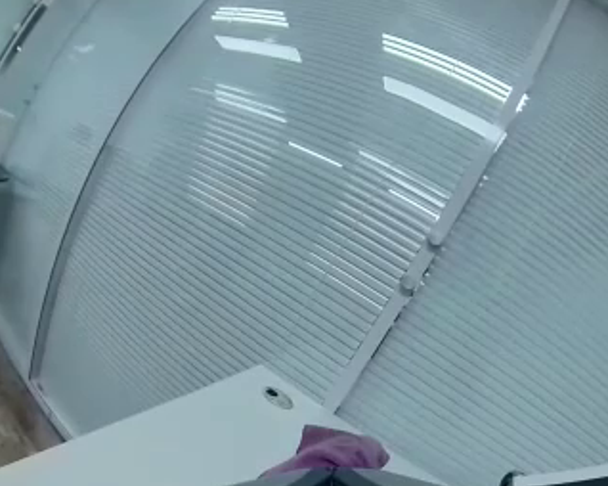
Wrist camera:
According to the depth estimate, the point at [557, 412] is 41.5 cm from the camera.
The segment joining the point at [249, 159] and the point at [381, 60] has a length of 42.7 cm.
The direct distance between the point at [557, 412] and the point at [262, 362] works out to 69.4 cm.
